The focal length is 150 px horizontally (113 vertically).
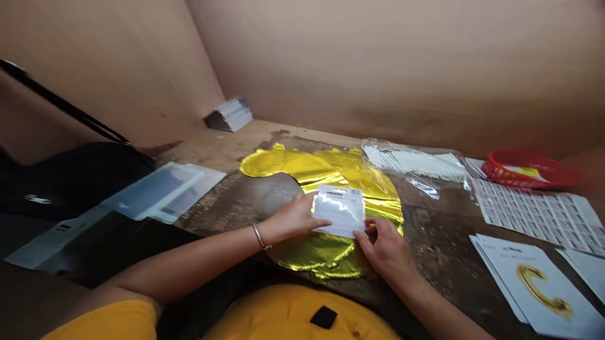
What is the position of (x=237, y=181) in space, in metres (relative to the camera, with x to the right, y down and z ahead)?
(-0.165, 0.043, 0.421)

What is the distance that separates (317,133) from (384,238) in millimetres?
490

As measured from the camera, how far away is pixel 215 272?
0.697 feet

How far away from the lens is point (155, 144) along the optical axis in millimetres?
502

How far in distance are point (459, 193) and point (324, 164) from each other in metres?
0.386

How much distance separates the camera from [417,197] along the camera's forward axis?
0.400 m

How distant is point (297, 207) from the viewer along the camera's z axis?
0.275m

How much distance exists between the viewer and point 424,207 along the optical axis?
37.7 cm

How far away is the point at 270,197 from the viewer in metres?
0.384

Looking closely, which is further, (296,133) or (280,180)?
(296,133)

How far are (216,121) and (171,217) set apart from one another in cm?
48.1

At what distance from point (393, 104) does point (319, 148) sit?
0.903 feet

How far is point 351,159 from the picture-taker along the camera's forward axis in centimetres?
49.1

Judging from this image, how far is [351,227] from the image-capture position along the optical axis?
32.8 cm

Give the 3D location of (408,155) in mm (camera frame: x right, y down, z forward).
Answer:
(379, -65, 503)

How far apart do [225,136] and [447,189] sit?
0.754 meters

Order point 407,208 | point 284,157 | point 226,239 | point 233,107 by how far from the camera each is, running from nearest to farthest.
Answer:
point 226,239 < point 407,208 < point 284,157 < point 233,107

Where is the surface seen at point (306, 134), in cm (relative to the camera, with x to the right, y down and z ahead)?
(4.4, -18.5, 59.1)

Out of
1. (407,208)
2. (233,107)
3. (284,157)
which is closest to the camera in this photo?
(407,208)

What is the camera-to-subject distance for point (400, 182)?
0.431 meters

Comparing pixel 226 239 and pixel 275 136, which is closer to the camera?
pixel 226 239

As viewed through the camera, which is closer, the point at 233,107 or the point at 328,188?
the point at 328,188

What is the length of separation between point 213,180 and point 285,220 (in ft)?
0.900
